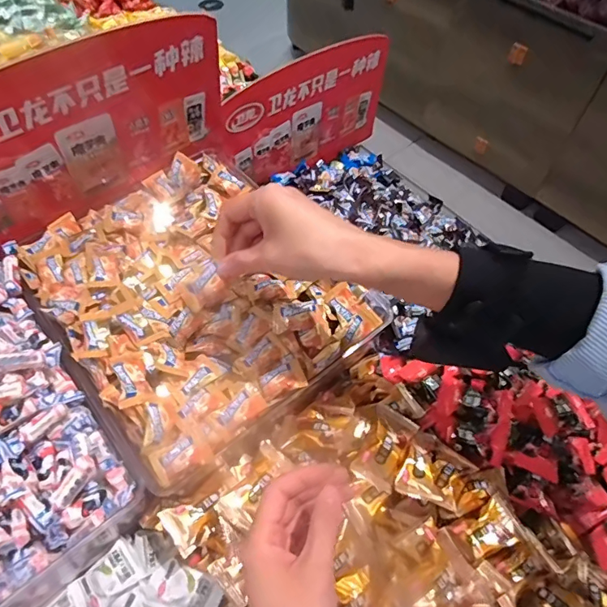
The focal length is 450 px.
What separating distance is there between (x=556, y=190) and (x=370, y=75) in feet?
4.801

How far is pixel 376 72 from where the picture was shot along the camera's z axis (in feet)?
2.154

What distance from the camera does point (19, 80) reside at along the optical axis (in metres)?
0.474

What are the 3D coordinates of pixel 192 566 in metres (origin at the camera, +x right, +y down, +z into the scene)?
(-0.091, 0.215, 0.371)

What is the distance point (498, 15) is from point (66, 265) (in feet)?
6.073

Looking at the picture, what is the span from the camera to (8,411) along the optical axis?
0.347 m

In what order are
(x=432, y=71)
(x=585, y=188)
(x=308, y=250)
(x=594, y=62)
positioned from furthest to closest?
(x=432, y=71) > (x=585, y=188) > (x=594, y=62) > (x=308, y=250)

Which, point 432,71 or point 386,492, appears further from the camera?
point 432,71

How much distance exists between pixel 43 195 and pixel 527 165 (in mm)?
1858

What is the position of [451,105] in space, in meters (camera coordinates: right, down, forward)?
(0.680, -0.911, 2.075)

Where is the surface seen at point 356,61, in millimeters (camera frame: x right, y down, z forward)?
(72, -327, 611)

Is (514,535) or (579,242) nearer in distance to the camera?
(514,535)

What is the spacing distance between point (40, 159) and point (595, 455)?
582 mm

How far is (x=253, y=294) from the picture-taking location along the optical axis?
16.47 inches

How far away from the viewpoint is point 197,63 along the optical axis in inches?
17.08

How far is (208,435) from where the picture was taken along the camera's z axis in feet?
1.160

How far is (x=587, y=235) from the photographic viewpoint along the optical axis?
1.793 m

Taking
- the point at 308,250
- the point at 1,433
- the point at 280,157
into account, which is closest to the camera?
the point at 308,250

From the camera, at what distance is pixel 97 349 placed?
15.05 inches

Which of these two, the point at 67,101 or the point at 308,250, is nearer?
the point at 308,250

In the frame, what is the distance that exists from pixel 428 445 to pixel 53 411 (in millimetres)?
317

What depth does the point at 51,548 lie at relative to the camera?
329mm

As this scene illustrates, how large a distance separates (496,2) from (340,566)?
1.958 metres
